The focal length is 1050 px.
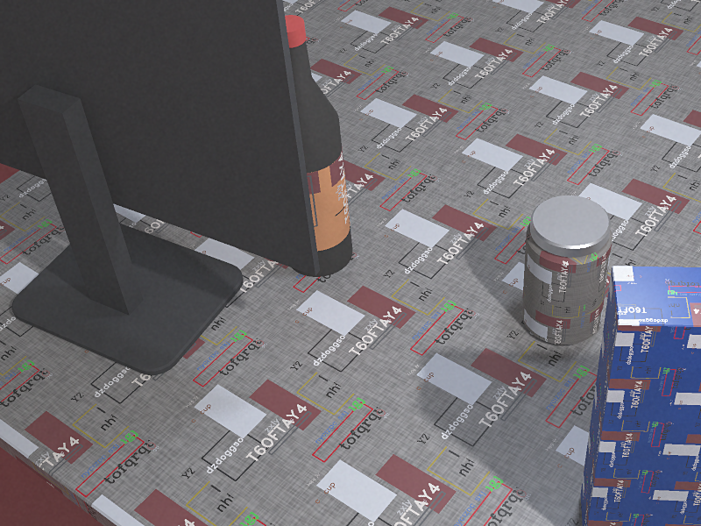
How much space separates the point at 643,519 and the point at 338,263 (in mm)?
447

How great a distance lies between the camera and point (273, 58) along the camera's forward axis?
31.56 inches

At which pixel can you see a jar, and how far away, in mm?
(566, 269), 991 mm

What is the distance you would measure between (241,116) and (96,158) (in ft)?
0.693

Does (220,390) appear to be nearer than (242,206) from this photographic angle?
No

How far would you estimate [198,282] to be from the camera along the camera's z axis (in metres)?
1.164

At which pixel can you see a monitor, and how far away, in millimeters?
[156,149], 957 millimeters

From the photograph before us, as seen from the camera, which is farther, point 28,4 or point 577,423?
point 577,423

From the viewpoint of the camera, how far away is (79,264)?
1118 mm

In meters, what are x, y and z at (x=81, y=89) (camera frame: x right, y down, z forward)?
(-0.245, -0.157, 0.956)

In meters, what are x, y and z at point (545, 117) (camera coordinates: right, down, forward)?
(0.249, -0.187, 1.344)

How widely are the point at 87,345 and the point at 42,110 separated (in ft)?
0.897

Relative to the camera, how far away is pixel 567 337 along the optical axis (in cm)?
105.8

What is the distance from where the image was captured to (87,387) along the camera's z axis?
1083 mm

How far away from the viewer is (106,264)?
108.8cm

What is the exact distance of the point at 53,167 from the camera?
101.5cm

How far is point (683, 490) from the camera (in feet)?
2.726

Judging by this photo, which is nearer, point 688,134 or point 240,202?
point 240,202

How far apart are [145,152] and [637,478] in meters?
0.515
